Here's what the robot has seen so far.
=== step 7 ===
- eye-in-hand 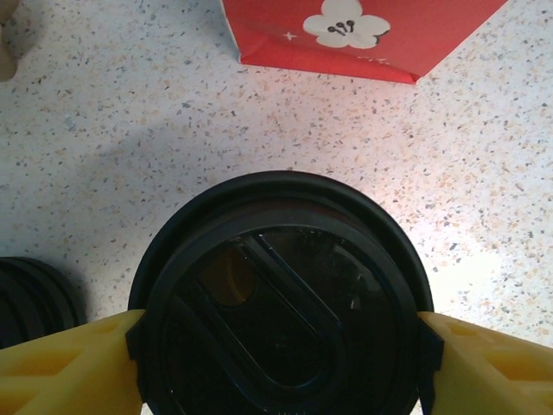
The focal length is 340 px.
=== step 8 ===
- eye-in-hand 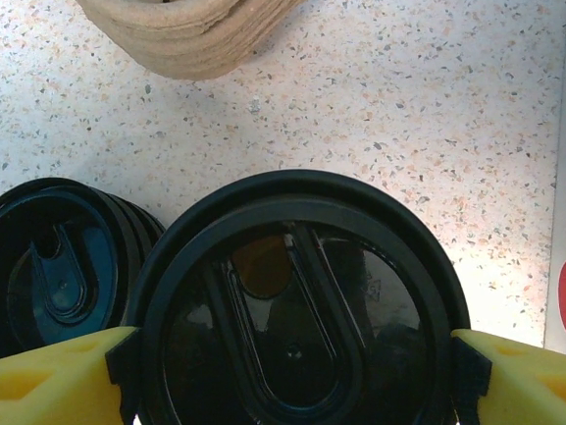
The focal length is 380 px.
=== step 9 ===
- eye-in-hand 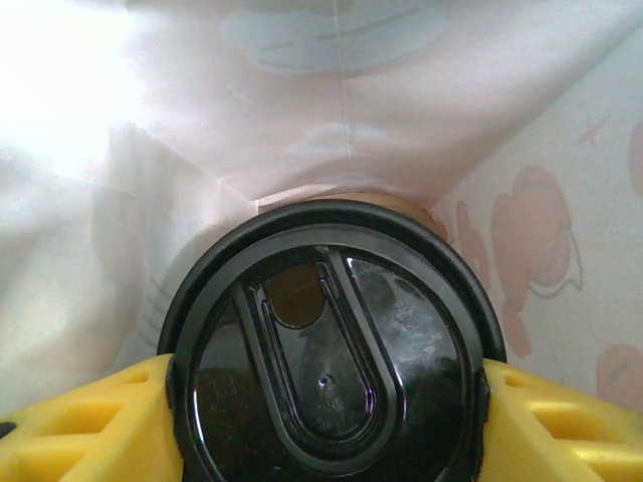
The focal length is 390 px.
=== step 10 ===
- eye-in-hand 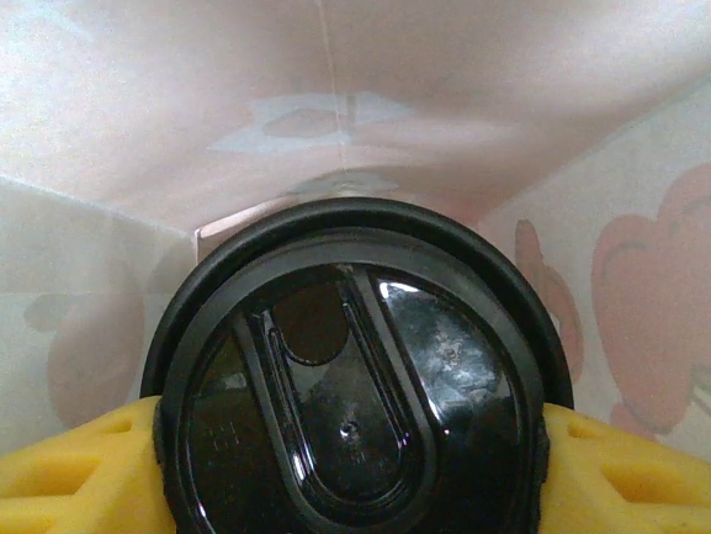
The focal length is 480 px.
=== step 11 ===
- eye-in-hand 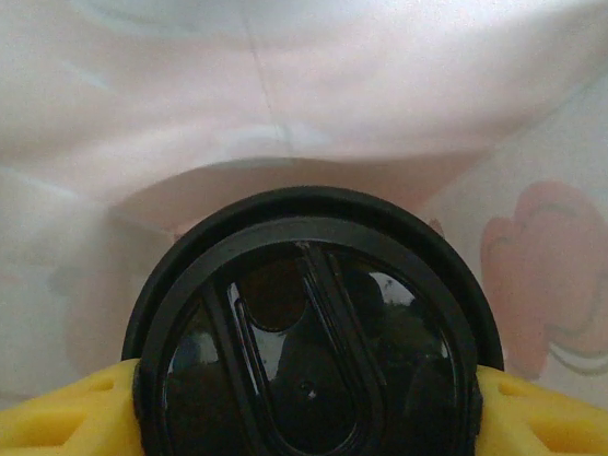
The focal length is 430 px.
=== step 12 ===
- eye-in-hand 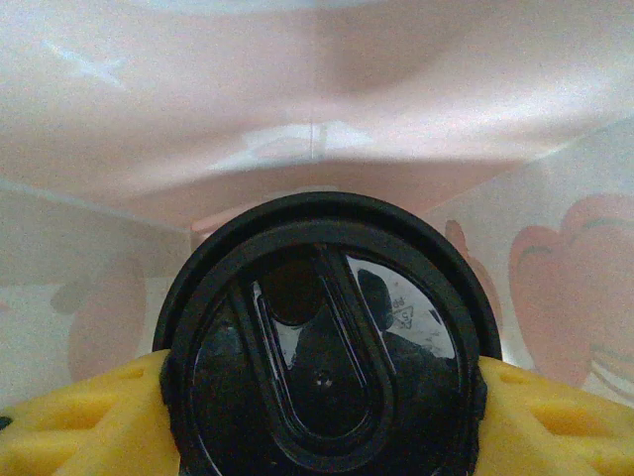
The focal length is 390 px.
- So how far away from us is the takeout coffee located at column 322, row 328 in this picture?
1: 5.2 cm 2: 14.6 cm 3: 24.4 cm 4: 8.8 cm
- 4
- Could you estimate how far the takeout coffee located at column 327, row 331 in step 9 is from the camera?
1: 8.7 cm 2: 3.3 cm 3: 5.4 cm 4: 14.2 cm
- 1
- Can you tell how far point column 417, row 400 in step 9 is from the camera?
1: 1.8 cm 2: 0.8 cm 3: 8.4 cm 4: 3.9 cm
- 3
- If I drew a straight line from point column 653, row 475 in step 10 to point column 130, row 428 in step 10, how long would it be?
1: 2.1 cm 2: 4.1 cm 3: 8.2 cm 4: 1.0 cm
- 3
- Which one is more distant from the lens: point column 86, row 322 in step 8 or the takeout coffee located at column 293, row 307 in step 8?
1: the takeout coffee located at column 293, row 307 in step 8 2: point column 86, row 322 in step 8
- 2
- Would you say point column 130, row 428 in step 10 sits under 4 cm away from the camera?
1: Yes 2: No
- 2
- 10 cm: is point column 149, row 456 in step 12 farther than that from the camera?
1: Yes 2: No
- 2
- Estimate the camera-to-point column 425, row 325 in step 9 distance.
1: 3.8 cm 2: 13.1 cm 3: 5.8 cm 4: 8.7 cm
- 4
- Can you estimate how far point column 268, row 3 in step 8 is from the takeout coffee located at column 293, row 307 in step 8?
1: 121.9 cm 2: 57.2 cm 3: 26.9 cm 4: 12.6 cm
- 4
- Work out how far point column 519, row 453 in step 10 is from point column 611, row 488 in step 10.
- 2.0 cm
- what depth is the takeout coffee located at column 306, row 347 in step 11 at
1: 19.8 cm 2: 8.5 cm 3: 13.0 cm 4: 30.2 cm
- 2
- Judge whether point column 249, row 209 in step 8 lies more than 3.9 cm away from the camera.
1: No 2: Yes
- 2
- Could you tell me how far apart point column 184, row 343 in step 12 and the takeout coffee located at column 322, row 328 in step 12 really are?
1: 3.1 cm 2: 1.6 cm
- 1
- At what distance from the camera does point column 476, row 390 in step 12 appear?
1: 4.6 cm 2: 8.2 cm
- 2
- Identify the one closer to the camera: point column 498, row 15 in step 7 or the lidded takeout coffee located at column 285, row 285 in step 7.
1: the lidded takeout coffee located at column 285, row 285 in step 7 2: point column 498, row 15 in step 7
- 1
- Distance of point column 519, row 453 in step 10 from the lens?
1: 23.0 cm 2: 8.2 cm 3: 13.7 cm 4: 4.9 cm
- 2
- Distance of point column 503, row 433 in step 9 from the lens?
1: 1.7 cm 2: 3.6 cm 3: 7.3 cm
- 3
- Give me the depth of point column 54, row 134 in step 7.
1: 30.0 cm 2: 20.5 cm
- 2
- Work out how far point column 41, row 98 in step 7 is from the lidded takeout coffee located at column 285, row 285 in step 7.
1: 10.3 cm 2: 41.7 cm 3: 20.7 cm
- 3
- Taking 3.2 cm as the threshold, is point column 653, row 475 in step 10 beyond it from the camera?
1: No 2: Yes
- 2
